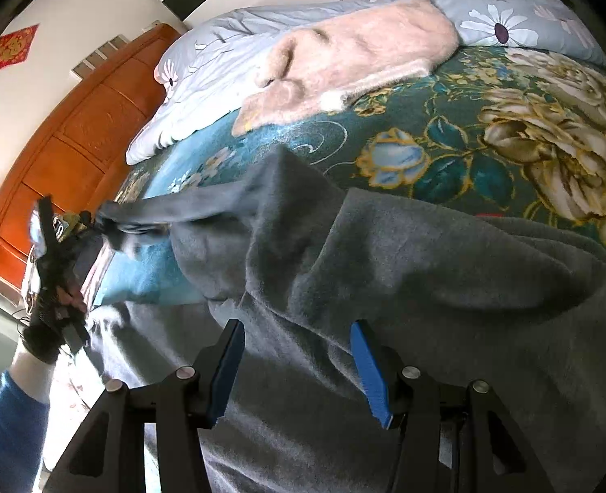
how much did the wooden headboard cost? i can't tell what the headboard cost from a photo.
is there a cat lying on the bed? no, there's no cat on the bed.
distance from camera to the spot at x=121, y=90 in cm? 84.9
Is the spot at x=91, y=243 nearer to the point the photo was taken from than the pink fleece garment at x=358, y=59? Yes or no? no
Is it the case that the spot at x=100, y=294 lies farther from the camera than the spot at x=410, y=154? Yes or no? yes
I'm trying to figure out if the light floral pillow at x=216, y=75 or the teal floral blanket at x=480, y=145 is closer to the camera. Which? teal floral blanket
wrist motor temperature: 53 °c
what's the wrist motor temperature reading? the wrist motor temperature reads 53 °c.
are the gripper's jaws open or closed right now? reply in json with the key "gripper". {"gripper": "open"}
